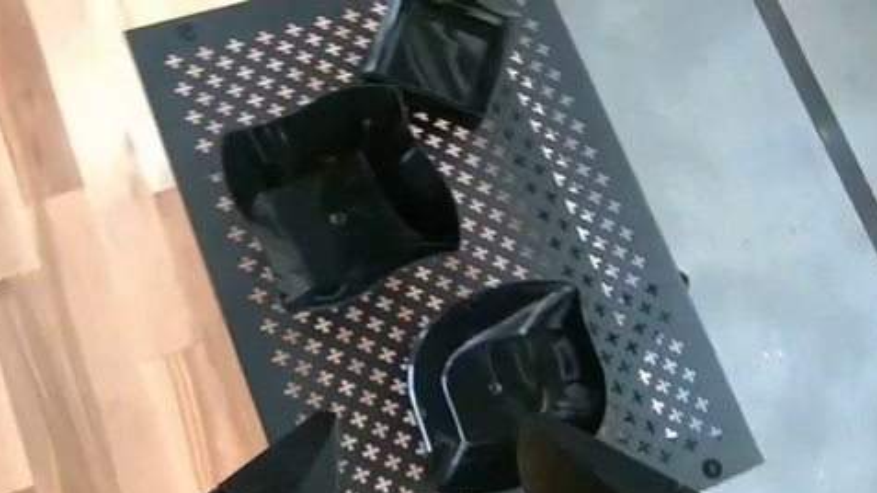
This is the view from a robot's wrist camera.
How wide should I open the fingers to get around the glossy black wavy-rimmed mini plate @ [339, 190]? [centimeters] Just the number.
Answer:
8.3
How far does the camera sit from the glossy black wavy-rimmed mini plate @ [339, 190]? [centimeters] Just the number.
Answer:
29.3
